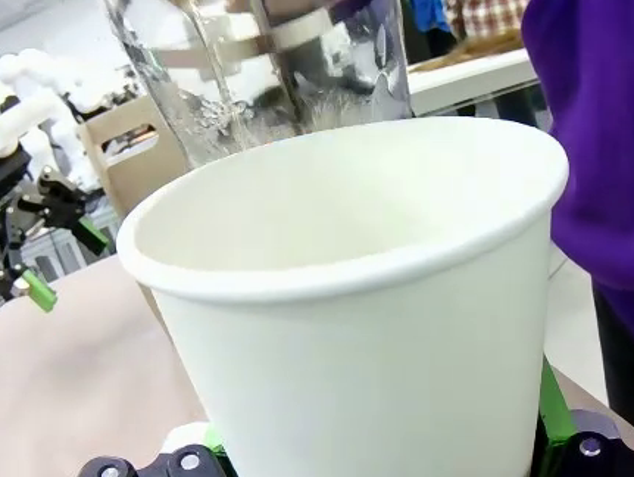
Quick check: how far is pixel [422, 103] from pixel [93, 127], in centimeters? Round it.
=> around 125 cm
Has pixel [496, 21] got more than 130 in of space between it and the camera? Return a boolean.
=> false
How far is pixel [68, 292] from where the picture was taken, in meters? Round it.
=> around 0.76 m
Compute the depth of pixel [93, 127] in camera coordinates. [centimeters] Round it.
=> around 48 cm
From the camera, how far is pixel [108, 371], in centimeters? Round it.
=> around 49 cm
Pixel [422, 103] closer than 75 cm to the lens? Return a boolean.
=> false
